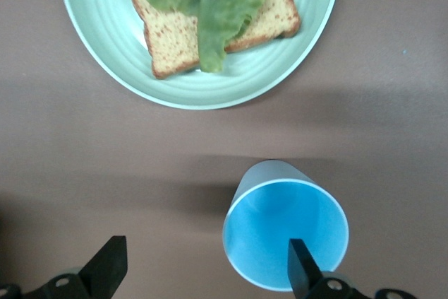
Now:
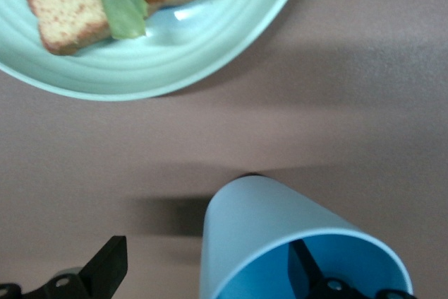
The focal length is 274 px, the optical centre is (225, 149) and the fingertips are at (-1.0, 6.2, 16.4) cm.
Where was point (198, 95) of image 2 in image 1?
[244, 109]
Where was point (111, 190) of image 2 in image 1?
[172, 174]
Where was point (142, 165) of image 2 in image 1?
[197, 157]
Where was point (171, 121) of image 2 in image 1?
[223, 126]
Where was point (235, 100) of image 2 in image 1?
[267, 114]
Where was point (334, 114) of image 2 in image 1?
[333, 125]
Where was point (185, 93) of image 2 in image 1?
[234, 107]
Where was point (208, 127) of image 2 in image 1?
[248, 131]
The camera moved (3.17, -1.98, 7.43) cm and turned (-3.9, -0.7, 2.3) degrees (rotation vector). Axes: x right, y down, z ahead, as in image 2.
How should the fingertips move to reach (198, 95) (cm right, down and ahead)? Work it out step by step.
Same point in image 1: (244, 109)
Lens distortion: small
With the camera's turn undone = (244, 109) rotated by (3.9, 0.7, -2.3) degrees = (246, 89)
Parallax in x = 246 - 198 = 48 px
Pixels from centre = 246 - 225 = 21 px
Depth = (focal length × move right - pixels from centre × move ahead) / parallax = (274 × 3.17 - 21 × 7.43) / 48 = (868.58 - 156.03) / 48 = 712.55 / 48 = 14.8 cm
Right of the camera = (x - centre x) × depth / focal length = (198 - 225) × 14.8 / 274 = -1.5 cm
Down from the camera = (y - centre y) × depth / focal length = (95 - 149) × 14.8 / 274 = -2.9 cm
Offset = (right, down, depth) - fingertips = (-1.5, -2.9, 14.8) - (-1.0, 6.2, 16.4) = (-0.5, -9.1, -1.6) cm
Between the fingers? no
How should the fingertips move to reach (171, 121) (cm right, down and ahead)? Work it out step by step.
Same point in image 1: (223, 126)
Lens distortion: small
With the camera's turn undone = (223, 126) rotated by (3.9, 0.7, -2.3) degrees = (225, 107)
Parallax in x = 225 - 171 = 54 px
Pixels from centre = 225 - 225 = 0 px
Depth = (focal length × move right - pixels from centre × move ahead) / parallax = (274 × 3.17 - 0 × 7.43) / 54 = (868.58 - 0) / 54 = 868.58 / 54 = 16.1 cm
Right of the camera = (x - centre x) × depth / focal length = (171 - 225) × 16.1 / 274 = -3.2 cm
Down from the camera = (y - centre y) × depth / focal length = (121 - 149) × 16.1 / 274 = -1.6 cm
Offset = (right, down, depth) - fingertips = (-3.2, -1.6, 16.1) - (-1.0, 6.2, 16.4) = (-2.2, -7.8, -0.3) cm
Between the fingers? no
